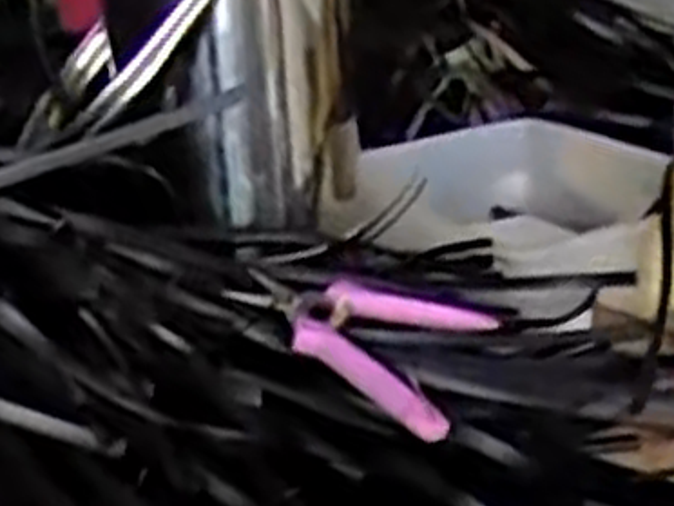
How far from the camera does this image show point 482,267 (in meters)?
0.726

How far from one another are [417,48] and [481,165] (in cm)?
16.3

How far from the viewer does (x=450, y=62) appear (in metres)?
1.119

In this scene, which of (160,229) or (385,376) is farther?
(160,229)

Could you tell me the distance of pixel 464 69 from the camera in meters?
1.132

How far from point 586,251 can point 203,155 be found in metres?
0.235

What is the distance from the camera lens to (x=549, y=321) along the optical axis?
73.2cm

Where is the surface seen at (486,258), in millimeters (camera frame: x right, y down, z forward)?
(86, 3, 729)

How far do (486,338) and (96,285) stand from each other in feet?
0.717

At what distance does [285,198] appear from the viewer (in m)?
0.820

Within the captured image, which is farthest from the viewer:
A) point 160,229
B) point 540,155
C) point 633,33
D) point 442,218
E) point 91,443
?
point 633,33

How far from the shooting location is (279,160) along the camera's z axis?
0.788 meters

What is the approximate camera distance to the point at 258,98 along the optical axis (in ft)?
2.402

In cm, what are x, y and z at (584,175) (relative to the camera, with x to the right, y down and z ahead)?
(20.3, -6.4, 104.3)

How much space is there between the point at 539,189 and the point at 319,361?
0.434 meters

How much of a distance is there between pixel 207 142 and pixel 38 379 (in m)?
0.211

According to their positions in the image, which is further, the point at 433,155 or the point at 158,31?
the point at 433,155

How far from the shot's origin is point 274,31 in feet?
2.340

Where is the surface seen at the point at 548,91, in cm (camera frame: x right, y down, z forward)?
(18.1, -13.9, 109.3)

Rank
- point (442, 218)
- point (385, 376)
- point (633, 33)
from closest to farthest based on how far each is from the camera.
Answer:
point (385, 376) → point (442, 218) → point (633, 33)

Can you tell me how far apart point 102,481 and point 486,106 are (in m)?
0.687

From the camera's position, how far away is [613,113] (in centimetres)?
110.0

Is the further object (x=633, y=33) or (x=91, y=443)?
(x=633, y=33)
